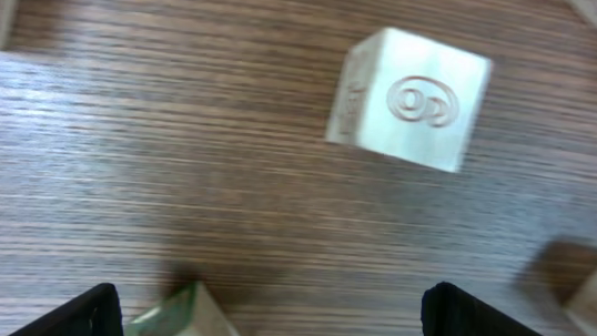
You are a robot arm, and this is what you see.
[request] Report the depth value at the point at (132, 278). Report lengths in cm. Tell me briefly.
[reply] Somewhere near 11.7 centimeters.
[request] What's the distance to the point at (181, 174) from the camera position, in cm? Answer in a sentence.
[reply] The point at (181, 174) sits about 11.6 centimeters away.
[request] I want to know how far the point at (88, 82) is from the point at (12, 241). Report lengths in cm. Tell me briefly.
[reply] Somewhere around 5.7 centimeters.
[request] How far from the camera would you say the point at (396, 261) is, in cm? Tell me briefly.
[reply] Approximately 13.2 centimeters.
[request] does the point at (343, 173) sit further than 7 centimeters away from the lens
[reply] yes
